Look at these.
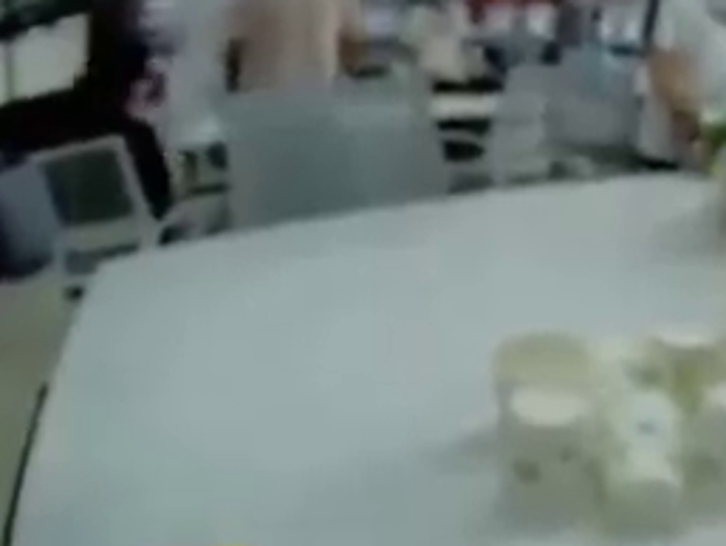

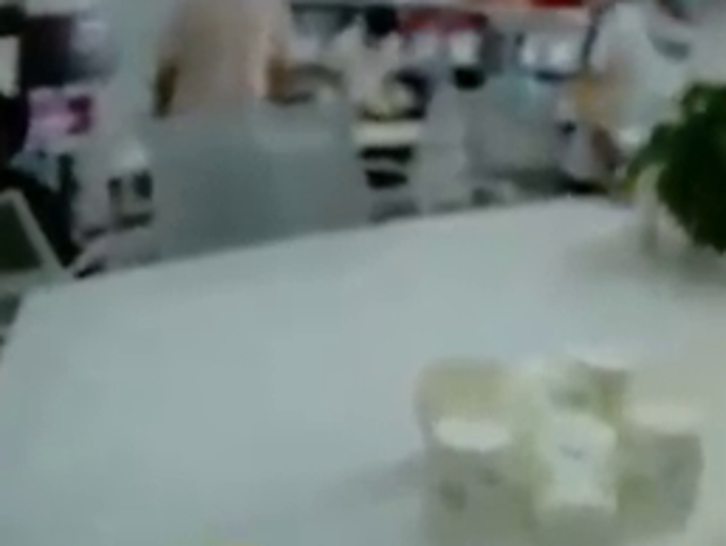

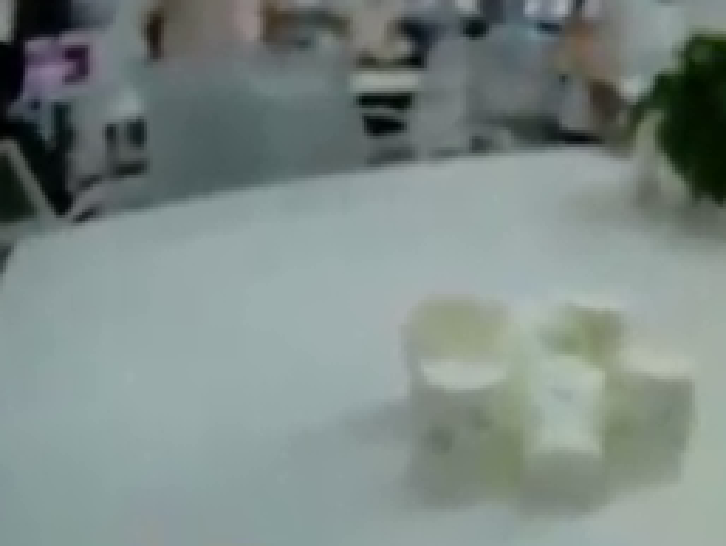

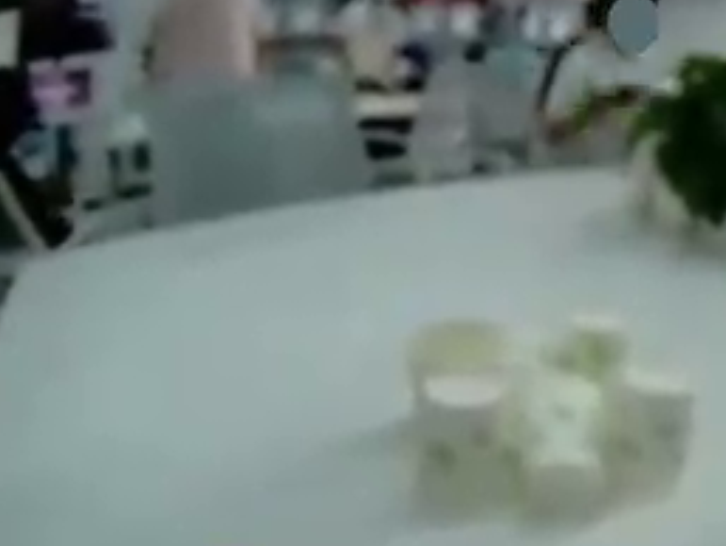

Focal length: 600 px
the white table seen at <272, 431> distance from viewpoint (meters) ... 0.49
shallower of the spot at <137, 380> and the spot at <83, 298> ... spot at <137, 380>
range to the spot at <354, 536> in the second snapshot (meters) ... 0.40
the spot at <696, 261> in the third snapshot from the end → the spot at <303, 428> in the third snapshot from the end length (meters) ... 0.74
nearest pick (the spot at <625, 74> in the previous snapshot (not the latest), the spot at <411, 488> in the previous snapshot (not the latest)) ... spot at <411, 488> in the previous snapshot (not the latest)
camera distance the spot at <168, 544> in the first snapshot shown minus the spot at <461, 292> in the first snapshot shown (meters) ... -0.36
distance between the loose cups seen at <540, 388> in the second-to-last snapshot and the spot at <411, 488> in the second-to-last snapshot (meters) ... 0.11
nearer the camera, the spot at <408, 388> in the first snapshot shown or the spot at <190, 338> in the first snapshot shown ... spot at <408, 388> in the first snapshot shown
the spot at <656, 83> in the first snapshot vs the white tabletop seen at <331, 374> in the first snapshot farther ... spot at <656, 83> in the first snapshot
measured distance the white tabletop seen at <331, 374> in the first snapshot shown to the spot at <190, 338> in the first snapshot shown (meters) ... 0.22
